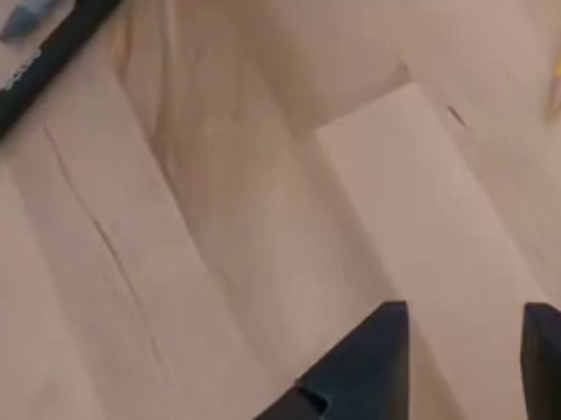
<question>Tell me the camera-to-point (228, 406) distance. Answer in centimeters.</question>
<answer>It's about 20.7cm away.</answer>
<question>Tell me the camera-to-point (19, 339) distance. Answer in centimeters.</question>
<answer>It's about 22.7cm away.</answer>
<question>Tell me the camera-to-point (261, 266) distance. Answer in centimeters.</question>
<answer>It's about 21.9cm away.</answer>
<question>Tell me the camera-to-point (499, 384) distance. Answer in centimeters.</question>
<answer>It's about 19.3cm away.</answer>
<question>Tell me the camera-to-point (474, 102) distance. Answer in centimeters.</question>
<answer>It's about 22.2cm away.</answer>
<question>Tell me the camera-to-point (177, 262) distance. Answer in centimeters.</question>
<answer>It's about 22.5cm away.</answer>
